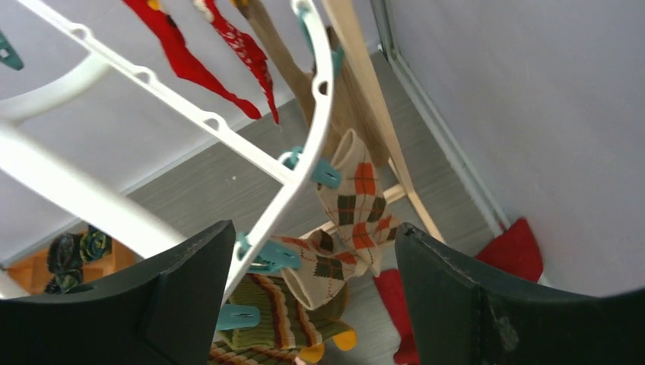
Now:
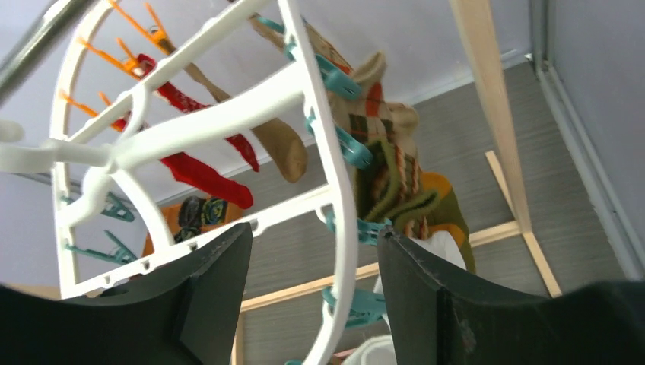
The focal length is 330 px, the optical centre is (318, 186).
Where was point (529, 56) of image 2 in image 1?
[380, 47]
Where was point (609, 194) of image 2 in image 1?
[458, 151]
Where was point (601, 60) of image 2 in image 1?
[431, 42]
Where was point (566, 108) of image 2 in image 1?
[416, 87]
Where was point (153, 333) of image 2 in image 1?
on the gripper
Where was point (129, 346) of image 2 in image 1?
on the gripper
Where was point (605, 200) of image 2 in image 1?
[457, 156]
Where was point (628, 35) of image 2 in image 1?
[443, 18]
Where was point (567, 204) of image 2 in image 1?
[431, 165]
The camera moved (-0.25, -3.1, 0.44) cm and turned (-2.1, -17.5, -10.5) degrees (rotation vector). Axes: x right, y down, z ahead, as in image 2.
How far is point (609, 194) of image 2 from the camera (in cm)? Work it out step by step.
Same point in image 1: (458, 151)
Lens distortion: small
With the camera's turn undone = (458, 151) rotated by (2.1, 17.5, 10.5) degrees = (607, 172)
Parallax in y = 172 - 194 = -22 px
Pixels from centre = 172 - 186 = -14 px
Depth = (focal length * move down - pixels from centre * move ahead) / parallax = (330 * (-3.1) - (-14) * 0.44) / (-22) = (-1023 - (-6.16)) / (-22) = -1016.84 / (-22) = 46.2 cm
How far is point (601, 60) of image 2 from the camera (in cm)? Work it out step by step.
Same point in image 1: (431, 42)
Lens distortion: small
With the camera's turn undone = (431, 42) rotated by (2.1, 17.5, 10.5) degrees = (598, 36)
Parallax in y = 36 - 60 = -24 px
Pixels from centre = 36 - 186 = -150 px
Depth = (focal length * move down - pixels from centre * move ahead) / parallax = (330 * (-3.1) - (-150) * 0.44) / (-24) = (-1023 - (-66)) / (-24) = -957 / (-24) = 39.9 cm
